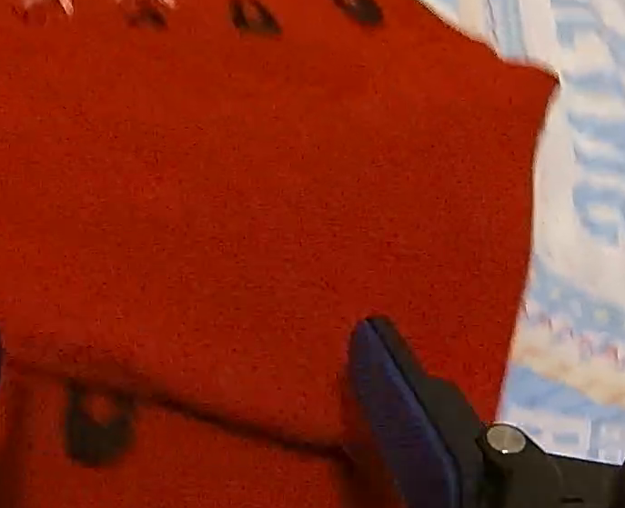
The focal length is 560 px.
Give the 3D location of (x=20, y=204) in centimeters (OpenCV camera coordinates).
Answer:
(-8.0, -1.3, 13.9)

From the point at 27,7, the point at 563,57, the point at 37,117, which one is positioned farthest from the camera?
the point at 563,57

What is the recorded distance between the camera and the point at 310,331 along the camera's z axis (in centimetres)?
14.8

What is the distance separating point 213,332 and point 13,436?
58mm

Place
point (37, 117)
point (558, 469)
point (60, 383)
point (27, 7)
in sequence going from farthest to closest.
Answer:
1. point (27, 7)
2. point (37, 117)
3. point (60, 383)
4. point (558, 469)

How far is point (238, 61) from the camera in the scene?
0.607 feet

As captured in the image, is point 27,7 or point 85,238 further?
point 27,7

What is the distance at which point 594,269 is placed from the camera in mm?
219

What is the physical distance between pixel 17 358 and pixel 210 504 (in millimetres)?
61

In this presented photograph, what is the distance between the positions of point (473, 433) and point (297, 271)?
0.078 m

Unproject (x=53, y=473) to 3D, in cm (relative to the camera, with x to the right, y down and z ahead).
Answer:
(-5.9, 5.6, 11.9)

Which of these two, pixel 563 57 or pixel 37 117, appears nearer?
pixel 37 117

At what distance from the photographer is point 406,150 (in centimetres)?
18.2

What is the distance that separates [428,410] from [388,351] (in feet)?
0.063

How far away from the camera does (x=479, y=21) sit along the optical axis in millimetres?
259

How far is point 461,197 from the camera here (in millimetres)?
177

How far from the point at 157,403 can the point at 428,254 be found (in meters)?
0.087

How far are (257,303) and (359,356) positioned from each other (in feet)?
0.126

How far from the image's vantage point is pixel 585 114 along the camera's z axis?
25.9cm

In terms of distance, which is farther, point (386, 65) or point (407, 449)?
point (386, 65)

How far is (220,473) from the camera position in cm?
13.1

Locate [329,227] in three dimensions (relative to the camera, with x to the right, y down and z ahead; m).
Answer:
(0.005, -0.007, 0.162)

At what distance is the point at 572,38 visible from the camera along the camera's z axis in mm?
285
